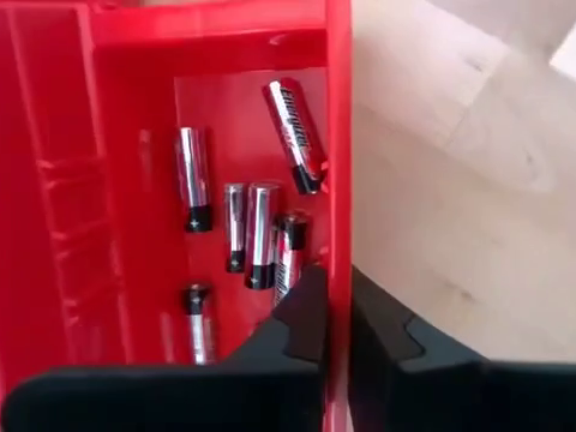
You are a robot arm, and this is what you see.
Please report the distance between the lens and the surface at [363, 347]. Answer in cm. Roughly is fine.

8 centimeters

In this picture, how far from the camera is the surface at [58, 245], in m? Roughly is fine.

0.14 meters

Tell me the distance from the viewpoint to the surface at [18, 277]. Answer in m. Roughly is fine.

0.13 meters

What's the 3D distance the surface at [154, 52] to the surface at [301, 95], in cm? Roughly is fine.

6 centimeters

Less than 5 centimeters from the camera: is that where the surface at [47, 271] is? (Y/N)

N

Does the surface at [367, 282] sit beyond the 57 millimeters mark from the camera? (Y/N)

Y

